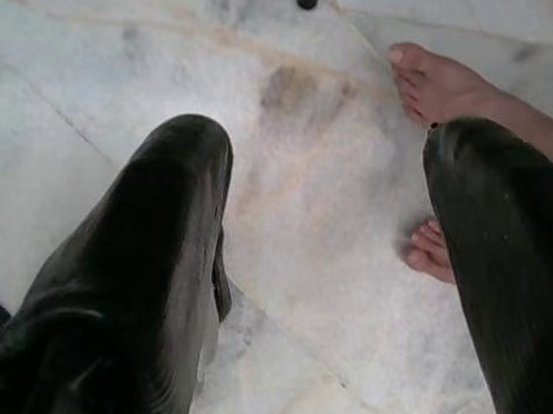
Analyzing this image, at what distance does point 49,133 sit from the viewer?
646mm

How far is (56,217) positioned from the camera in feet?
2.142

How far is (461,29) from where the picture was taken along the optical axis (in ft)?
2.155

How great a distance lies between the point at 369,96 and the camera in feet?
2.121

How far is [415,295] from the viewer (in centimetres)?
66.6

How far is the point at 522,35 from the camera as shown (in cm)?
66.9

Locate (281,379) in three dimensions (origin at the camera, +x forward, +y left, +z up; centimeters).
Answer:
(67.4, -0.7, -22.0)

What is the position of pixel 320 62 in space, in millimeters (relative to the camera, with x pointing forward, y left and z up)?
(644, -55, 179)

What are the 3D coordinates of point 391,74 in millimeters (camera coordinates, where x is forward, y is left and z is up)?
(646, -144, 166)

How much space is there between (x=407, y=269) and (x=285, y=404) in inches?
9.16

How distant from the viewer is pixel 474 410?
681 mm

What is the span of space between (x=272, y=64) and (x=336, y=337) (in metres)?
0.351

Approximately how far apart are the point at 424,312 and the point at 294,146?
0.270 m

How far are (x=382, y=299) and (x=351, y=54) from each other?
1.021 feet

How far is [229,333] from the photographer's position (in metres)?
0.667

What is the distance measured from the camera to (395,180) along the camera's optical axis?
65.3cm

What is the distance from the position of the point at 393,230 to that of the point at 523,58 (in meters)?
0.288

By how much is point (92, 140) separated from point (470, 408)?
591mm
